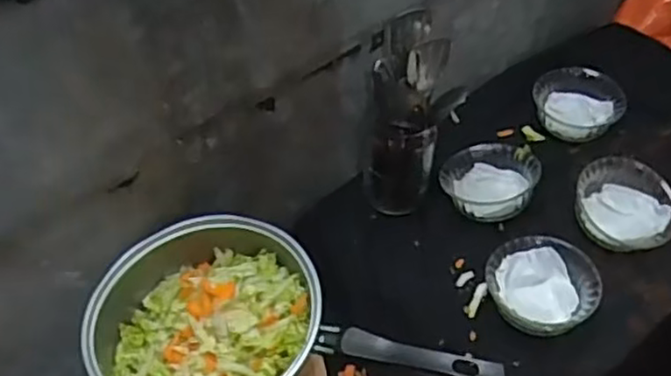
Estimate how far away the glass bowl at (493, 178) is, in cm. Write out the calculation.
Edges: (438, 177), (541, 177)
True span ~ 11.8 cm
Apparent span = 541 - 438 = 103 px
Focal length ~ 680 px
Distance = focal length * true span / apparent span = 680 * 11.8 / 103 = 77.9 cm
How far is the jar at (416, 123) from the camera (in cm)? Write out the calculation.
Edges: (425, 8), (409, 213)
True span ~ 22.1 cm
Apparent span = sqrt((425 - 409)**2 + (213 - 8)**2) = 206 px
Distance = focal length * true span / apparent span = 680 * 22.1 / 206 = 73.0 cm
